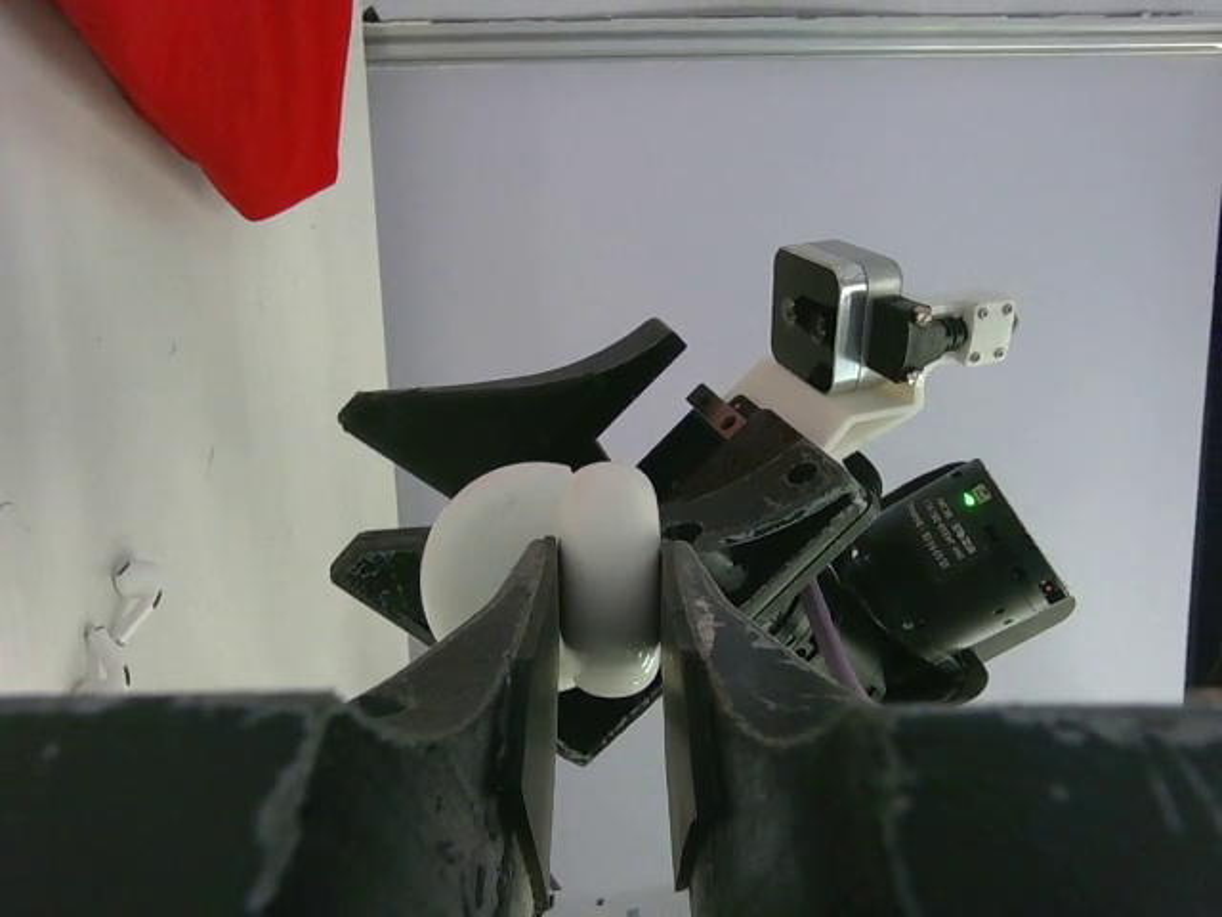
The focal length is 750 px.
* **the black module located at 948,572 width estimate (centimetres):** 5.8
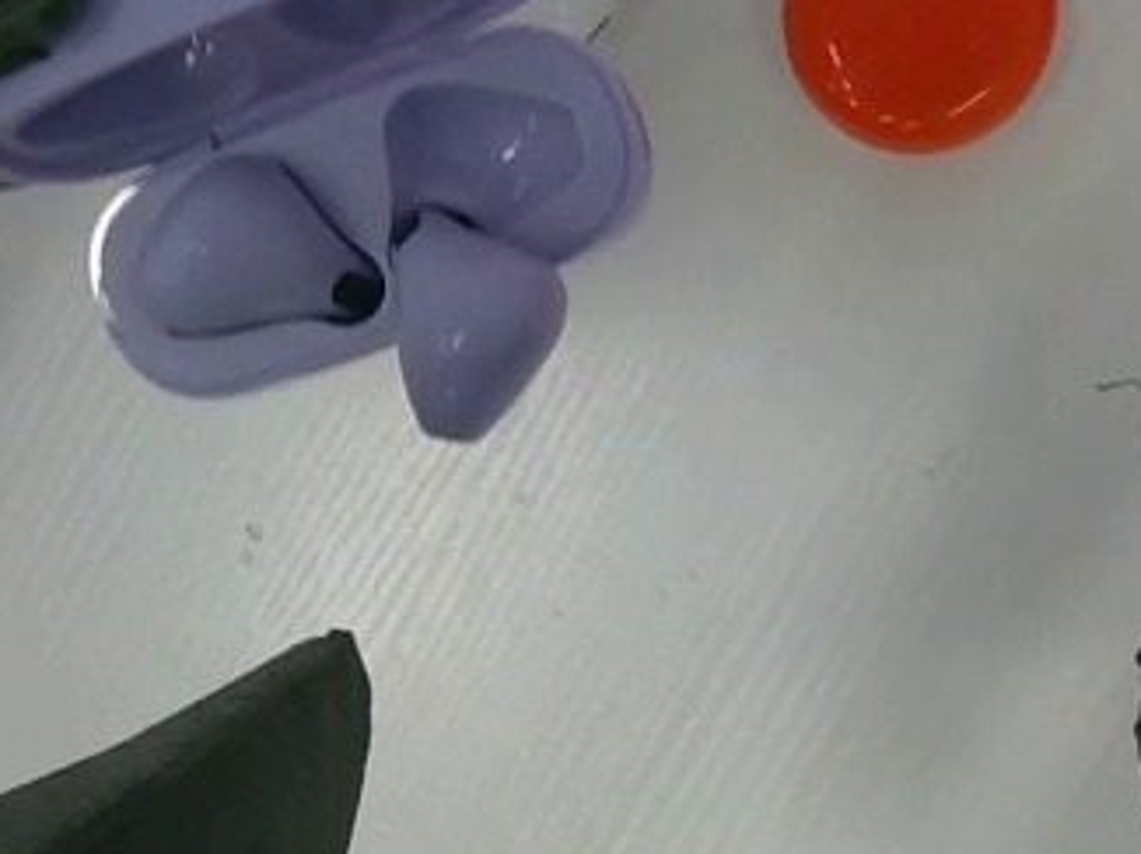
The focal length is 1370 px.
* **the lilac earbud located at 481,302 width estimate (centimetres):** 1.2
